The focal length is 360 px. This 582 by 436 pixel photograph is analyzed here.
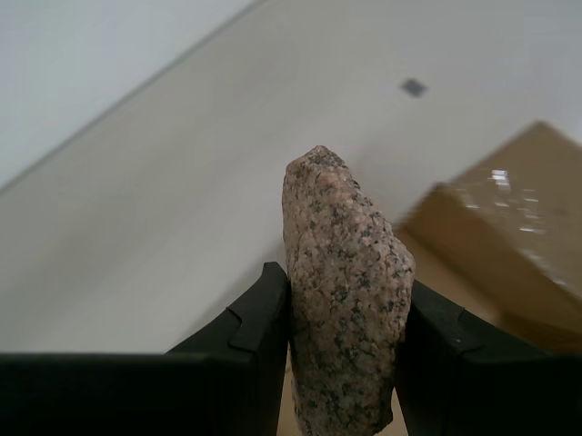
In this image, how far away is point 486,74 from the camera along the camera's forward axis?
446 mm

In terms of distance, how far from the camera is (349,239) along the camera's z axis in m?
0.077

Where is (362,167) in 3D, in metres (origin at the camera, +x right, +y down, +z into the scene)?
(0.070, -0.062, 0.397)

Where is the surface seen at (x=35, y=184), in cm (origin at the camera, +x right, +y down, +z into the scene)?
(-27.7, -4.1, 37.3)

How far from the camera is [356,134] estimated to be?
0.410 m

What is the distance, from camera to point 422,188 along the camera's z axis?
39.1cm

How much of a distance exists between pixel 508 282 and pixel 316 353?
0.897ft

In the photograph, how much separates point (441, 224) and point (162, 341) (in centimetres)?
27.1

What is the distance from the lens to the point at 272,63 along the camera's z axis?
1.438ft

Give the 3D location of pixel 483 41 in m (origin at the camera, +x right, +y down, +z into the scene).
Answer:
(0.241, -0.239, 0.463)

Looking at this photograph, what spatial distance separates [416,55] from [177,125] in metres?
0.308

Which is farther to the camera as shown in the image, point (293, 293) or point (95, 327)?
point (95, 327)

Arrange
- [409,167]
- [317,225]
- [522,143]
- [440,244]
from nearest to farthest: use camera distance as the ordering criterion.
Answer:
[317,225], [522,143], [440,244], [409,167]

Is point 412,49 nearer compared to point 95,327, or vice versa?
point 95,327

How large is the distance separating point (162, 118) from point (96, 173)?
9.3 cm

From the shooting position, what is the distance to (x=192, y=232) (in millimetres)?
365

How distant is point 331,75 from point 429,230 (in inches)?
9.10

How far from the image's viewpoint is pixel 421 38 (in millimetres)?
461

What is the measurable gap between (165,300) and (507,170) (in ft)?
1.013

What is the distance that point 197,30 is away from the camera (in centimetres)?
43.6

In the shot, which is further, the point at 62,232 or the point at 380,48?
the point at 380,48

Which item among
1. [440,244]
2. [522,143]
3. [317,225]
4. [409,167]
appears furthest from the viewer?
[409,167]

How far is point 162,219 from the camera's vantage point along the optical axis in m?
0.368
